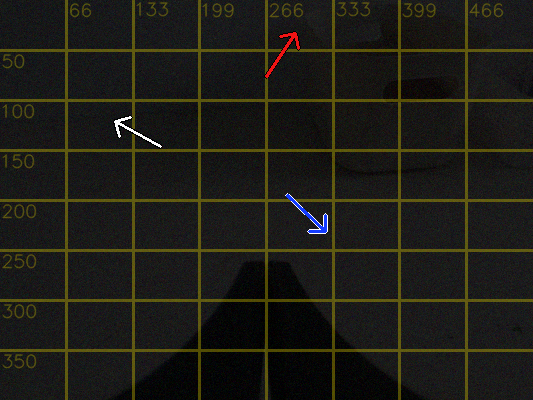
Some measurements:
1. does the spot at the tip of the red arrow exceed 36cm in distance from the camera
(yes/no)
yes
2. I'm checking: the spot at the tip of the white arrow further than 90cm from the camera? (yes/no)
no
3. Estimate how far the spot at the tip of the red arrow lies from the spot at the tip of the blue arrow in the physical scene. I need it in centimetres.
35.0
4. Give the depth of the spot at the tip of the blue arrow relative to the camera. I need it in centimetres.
40.6
